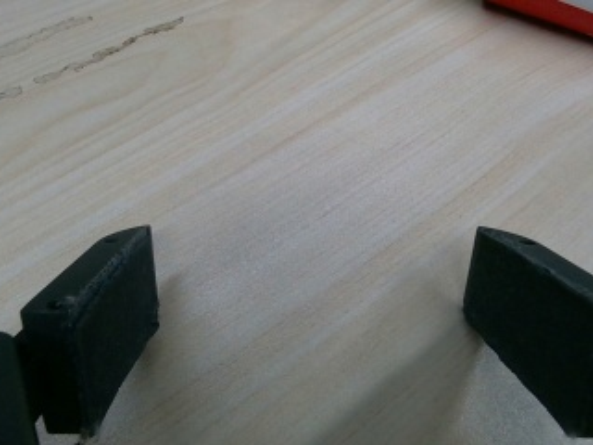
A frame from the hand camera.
what's the real distance the surface at (x=512, y=108) to the surface at (x=341, y=254)
In mm, please. A rough figure will do. about 84 mm
What's the depth to the surface at (x=136, y=329), in mm? A rough figure will do. about 77 mm
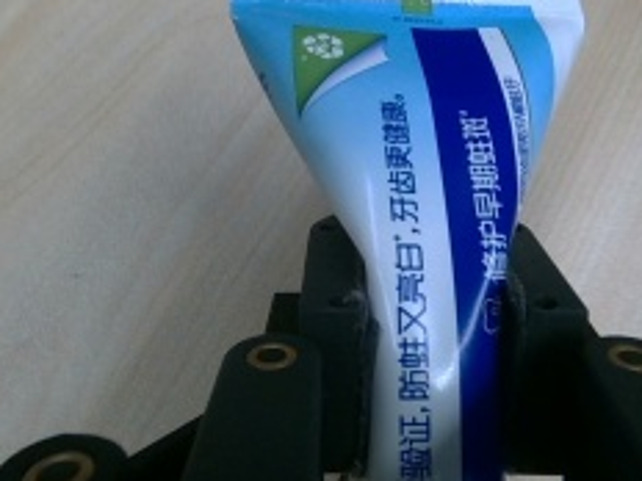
what's the real distance the surface at (x=355, y=67) to the surface at (x=228, y=258)
In mm, please. A rough figure will do. about 67 mm
What's the depth to the surface at (x=513, y=330), in mm? A rough figure will do. about 77 mm
